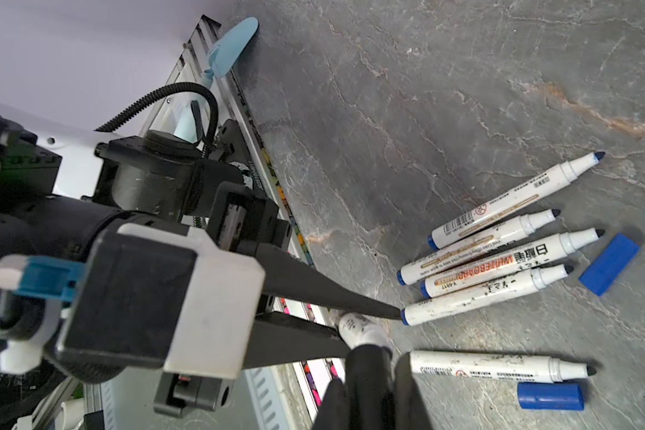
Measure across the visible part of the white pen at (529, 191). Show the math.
Real size ≈ 12.3 cm
Edges: (430, 244), (603, 152)
Apparent size = √((603 - 430)² + (244 - 152)²) = 196 px
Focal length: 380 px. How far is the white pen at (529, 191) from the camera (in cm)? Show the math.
Distance from the camera = focal length · real size / apparent size = 380 · 12.3 / 196 = 23.8 cm
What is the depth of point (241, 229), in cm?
19.7
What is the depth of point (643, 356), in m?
0.204
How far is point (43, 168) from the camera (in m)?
0.215
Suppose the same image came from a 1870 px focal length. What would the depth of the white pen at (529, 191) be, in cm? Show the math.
Distance from the camera = focal length · real size / apparent size = 1870 · 12.3 / 196 = 117.4 cm
